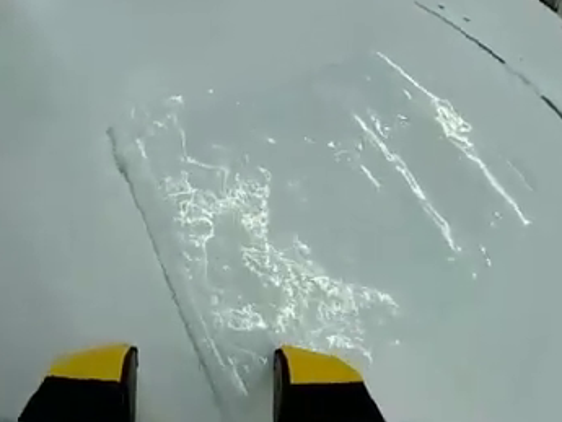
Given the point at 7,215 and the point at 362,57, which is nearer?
the point at 7,215

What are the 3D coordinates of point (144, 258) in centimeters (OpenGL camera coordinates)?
(-6.0, -2.2, -14.3)

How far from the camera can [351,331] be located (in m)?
0.14

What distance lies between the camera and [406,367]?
13.6 centimetres

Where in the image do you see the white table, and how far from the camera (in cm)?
(5,256), 12.8 cm

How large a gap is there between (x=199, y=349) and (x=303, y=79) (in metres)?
0.18

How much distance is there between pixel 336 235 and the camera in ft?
0.54

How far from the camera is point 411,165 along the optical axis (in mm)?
194

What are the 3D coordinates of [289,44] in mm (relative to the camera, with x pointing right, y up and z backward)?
(11, 123, -238)

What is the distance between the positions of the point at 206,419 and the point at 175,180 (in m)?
0.11

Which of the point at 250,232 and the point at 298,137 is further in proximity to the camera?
the point at 298,137

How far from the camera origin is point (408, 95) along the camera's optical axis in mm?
228

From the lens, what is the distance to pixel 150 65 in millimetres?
208

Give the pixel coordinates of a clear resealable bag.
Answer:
[333, 206]

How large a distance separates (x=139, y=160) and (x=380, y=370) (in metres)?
0.16

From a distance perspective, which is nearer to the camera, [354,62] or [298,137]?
[298,137]

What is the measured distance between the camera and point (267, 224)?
0.528 feet

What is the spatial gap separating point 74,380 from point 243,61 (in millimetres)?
214

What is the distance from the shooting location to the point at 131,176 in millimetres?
162
